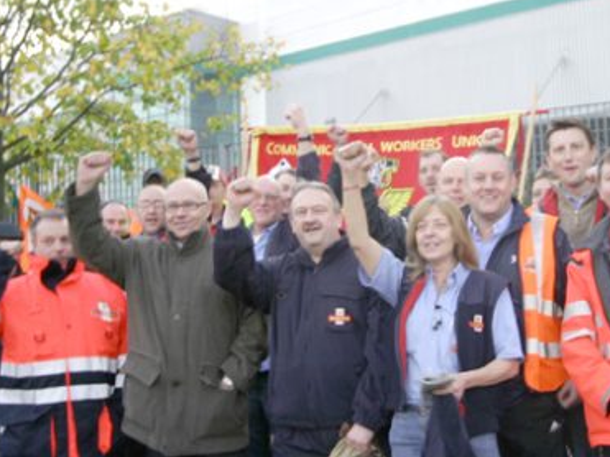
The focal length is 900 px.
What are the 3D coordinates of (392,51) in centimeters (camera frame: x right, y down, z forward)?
(266, -537, 2746)

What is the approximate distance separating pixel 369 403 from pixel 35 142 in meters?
6.89

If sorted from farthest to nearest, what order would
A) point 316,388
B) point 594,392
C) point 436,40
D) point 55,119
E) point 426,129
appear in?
point 436,40, point 55,119, point 426,129, point 316,388, point 594,392

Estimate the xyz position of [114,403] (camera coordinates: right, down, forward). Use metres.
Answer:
(-1.00, 0.92, 4.73)

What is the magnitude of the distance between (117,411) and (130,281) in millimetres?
709

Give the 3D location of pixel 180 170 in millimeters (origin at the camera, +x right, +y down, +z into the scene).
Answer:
(-1499, -700, 10947)

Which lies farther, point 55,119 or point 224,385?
point 55,119

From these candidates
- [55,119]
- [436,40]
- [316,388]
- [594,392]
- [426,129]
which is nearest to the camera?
[594,392]

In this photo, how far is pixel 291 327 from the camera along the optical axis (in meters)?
4.18

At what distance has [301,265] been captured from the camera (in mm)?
4260

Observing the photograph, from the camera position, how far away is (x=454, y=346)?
3.79m

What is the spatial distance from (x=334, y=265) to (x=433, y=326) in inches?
22.8

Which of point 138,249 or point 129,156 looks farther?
point 129,156

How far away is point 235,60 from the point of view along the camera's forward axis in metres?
12.8

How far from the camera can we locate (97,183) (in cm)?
432

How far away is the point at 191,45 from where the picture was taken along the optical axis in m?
25.1

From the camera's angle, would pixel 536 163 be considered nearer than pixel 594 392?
No

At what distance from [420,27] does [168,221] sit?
78.1 feet

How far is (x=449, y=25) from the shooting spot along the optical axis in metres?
26.9

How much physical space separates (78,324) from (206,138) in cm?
1066

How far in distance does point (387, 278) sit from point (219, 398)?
101 cm

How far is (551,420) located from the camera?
3.99 meters

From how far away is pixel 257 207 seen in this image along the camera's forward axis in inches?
218
